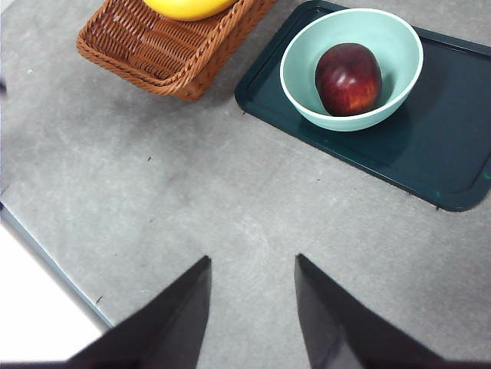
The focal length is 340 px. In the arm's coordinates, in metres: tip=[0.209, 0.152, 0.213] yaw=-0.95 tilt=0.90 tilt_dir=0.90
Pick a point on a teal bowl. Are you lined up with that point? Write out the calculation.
Teal bowl: at (394, 44)
Spot straight below the gripper: (326, 322)
Offset right in the picture ~ 0.090 m
Offset up in the picture ~ 0.231 m
Picture right, in the arm's axes = (cos(yaw), sin(yaw)) = (cos(-0.95), sin(-0.95)) = (0.582, -0.813)
Picture up, in the arm's axes = (-sin(yaw), cos(yaw)) = (0.813, 0.582)
Move = offset right * picture right + offset up * picture up = 0.090 * (0.582, -0.813) + 0.231 * (0.813, 0.582) = (0.240, 0.061) m
New position = tip + move = (0.209, 0.152) + (0.240, 0.061) = (0.449, 0.213) m
Distance to move = sqrt(0.240**2 + 0.061**2) = 0.248 m
Lined up (within 0.02 m)? 0.248 >= 0.02, so no
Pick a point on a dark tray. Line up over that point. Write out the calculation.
Dark tray: at (430, 149)
Spot straight below the gripper: (326, 322)
Offset right in the picture ~ 0.105 m
Offset up in the picture ~ 0.140 m
Picture right, in the arm's axes = (cos(yaw), sin(yaw)) = (cos(-0.95), sin(-0.95)) = (0.582, -0.813)
Picture up, in the arm's axes = (-sin(yaw), cos(yaw)) = (0.813, 0.582)
Move = offset right * picture right + offset up * picture up = 0.105 * (0.582, -0.813) + 0.140 * (0.813, 0.582) = (0.175, -0.004) m
New position = tip + move = (0.209, 0.152) + (0.175, -0.004) = (0.384, 0.148) m
Distance to move = sqrt(0.175**2 + (-0.004)**2) = 0.175 m
Lined up already (within 0.02 m)? 0.175 >= 0.02, so no
